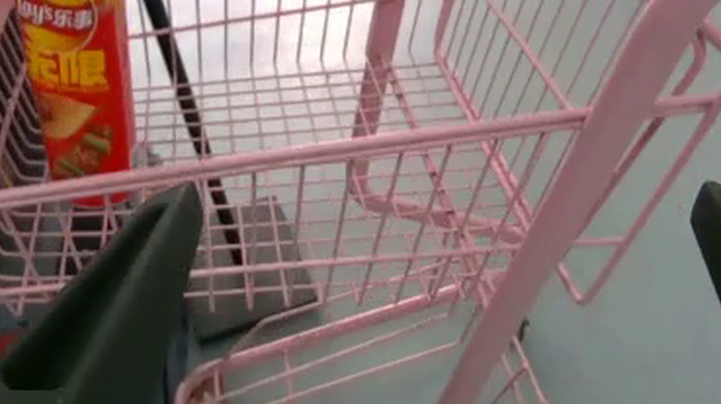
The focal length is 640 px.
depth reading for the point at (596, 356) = 1006 millimetres.
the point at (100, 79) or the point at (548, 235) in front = The point at (548, 235).
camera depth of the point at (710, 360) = 991 millimetres.
